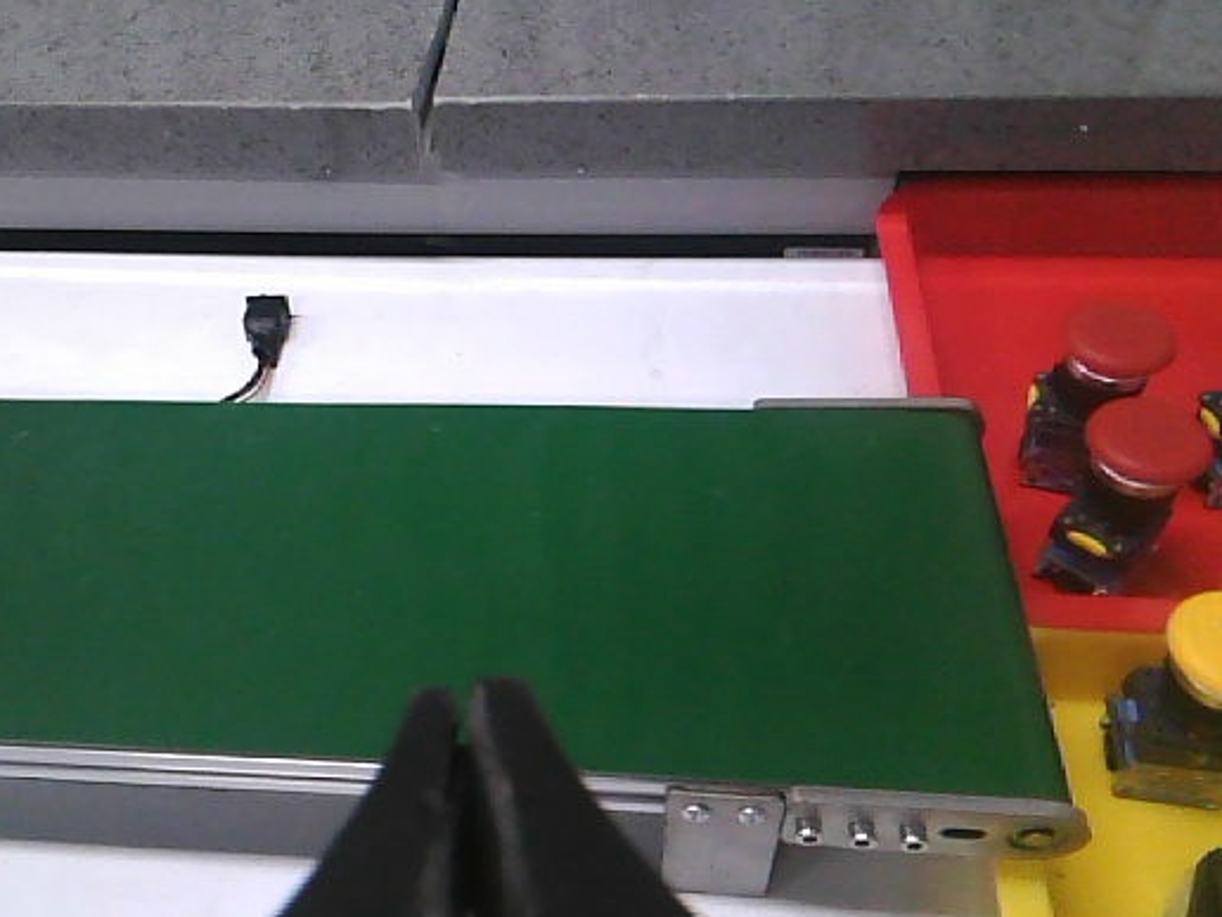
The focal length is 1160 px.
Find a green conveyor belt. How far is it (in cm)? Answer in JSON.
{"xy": [730, 593], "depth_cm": 37.5}
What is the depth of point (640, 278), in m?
0.587
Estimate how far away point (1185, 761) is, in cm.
36.1
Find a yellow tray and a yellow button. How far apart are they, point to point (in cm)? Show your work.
Yellow tray: at (1083, 913), depth ≈ 36.4 cm
Yellow button: at (1192, 629), depth ≈ 34.4 cm
Gap in the image plane ≈ 9.3 cm
Depth gap = 36.4 - 34.4 = 2.0 cm
Straight-line distance = √(gap in the image plane² + depth gap²) = √(9.3² + 2.0²) = 9.5 cm
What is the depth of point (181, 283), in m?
0.619
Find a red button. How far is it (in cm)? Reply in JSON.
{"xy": [1123, 342], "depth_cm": 42.0}
